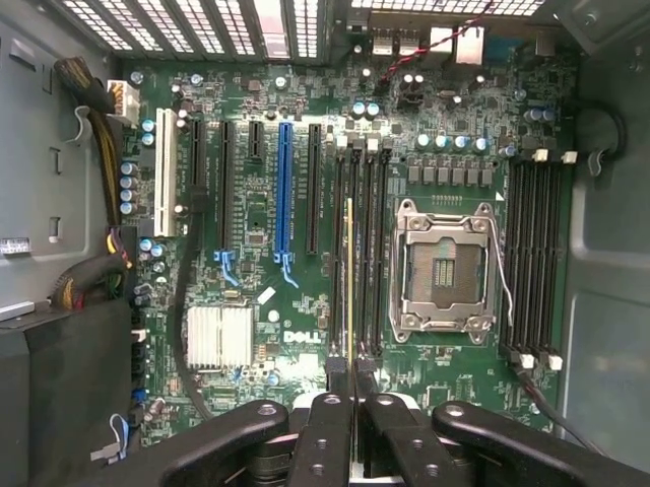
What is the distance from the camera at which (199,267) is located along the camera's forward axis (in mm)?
285

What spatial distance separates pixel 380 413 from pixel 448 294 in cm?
19.7

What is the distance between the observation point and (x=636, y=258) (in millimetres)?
231

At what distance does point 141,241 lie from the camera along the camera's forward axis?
275mm

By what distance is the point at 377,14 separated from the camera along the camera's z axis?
0.810 feet

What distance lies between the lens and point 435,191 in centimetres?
28.5

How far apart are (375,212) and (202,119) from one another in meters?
0.138

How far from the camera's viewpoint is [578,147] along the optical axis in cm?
28.5

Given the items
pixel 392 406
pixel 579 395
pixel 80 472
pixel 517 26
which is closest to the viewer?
pixel 392 406

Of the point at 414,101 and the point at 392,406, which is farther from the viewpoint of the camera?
the point at 414,101

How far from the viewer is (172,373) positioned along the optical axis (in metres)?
0.288

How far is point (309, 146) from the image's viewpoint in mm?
279

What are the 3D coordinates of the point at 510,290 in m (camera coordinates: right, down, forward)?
(0.134, 0.030, 0.286)

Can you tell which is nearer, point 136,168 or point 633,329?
point 633,329

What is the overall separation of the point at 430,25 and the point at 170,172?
0.195m

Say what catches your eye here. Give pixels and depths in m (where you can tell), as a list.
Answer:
- ram (351, 283)
- empty processor socket (444, 267): 0.286 m
- heat sink (219, 337): 0.280 m

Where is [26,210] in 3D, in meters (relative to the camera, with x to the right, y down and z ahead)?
(-0.150, -0.019, 0.200)

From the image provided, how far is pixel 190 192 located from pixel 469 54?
0.653 feet
